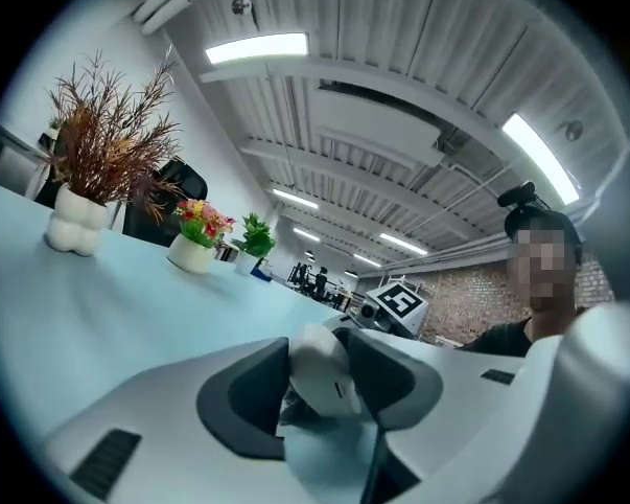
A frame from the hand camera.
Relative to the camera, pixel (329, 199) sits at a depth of 15.7ft.
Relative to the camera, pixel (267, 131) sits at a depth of 9.5ft.
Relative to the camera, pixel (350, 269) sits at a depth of 19.5ft.
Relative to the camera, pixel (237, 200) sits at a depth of 13.3ft.
